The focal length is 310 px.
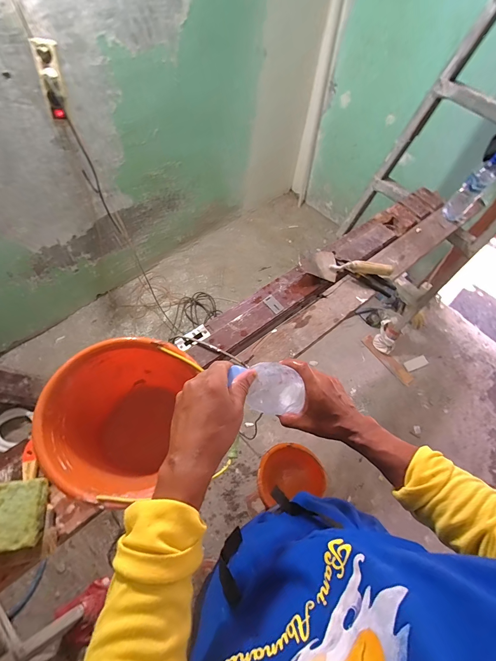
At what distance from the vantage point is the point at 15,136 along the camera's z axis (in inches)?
35.86

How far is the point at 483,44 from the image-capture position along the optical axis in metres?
1.112

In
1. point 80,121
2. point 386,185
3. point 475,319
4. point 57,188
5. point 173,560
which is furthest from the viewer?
point 475,319

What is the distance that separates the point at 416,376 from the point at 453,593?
1.566 meters

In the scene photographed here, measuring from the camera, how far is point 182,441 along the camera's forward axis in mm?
328

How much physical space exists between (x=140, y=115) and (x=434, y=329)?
5.788ft

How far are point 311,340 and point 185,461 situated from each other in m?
0.576

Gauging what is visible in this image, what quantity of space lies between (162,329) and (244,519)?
0.954m

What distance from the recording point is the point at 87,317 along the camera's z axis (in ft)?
5.264

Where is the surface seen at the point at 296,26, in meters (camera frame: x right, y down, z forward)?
(0.229, -1.424, 1.439)

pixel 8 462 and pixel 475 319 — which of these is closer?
pixel 8 462

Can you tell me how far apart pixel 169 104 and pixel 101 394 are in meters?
1.146

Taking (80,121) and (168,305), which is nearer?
(80,121)

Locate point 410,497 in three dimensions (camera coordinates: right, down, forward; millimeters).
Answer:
(223, 229, 419)

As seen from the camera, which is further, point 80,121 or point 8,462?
point 80,121

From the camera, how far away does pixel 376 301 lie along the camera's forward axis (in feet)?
5.688

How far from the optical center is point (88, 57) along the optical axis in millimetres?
923

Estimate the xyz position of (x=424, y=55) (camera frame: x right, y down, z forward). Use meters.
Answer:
(0.669, -1.042, 1.163)

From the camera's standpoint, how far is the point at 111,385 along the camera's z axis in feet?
2.219

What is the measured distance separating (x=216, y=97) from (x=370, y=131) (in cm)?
76.1

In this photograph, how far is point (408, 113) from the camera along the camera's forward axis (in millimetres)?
1310

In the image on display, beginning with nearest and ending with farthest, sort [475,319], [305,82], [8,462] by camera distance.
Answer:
1. [8,462]
2. [305,82]
3. [475,319]

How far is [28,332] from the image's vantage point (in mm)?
1488
